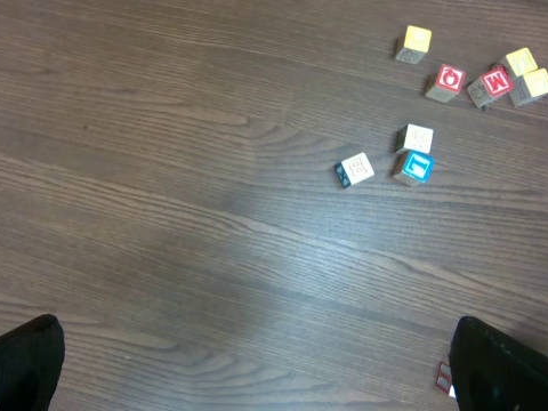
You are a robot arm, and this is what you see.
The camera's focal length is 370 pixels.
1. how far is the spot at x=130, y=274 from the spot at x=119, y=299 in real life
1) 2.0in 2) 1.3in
2
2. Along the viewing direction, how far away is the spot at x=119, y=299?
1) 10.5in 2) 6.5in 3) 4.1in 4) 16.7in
4
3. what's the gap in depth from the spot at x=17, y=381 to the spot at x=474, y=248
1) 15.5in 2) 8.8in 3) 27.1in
1
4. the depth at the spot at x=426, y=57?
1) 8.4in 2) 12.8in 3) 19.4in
3
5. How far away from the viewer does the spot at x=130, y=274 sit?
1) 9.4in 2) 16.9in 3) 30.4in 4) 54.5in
2
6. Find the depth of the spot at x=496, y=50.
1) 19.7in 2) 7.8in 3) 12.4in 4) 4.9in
1
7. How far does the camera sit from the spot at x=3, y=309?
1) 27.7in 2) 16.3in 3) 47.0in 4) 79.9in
2
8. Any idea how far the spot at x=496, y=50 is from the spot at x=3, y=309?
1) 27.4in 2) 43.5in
1
